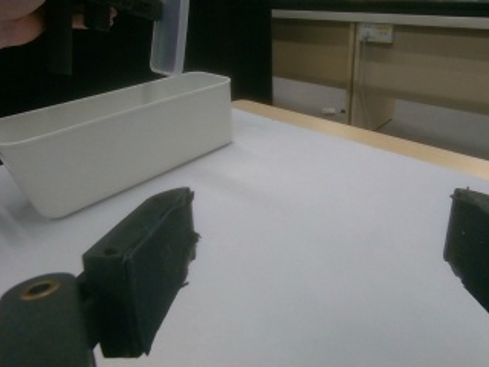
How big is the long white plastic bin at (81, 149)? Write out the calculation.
Real size ≈ 25.4 cm
Opposite edges: (11, 172), (229, 118)
Size in the image = √((229 - 11)² + (172 - 118)²) = 225 px
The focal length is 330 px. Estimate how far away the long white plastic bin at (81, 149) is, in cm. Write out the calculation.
Distance from the camera = focal length · real size / size in the image = 330 · 25.4 / 225 = 37.3 cm
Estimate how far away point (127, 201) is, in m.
0.382
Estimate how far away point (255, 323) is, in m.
0.241
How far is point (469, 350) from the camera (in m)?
0.215
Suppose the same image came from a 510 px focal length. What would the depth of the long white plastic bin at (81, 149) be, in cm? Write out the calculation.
Distance from the camera = focal length · real size / size in the image = 510 · 25.4 / 225 = 57.6 cm
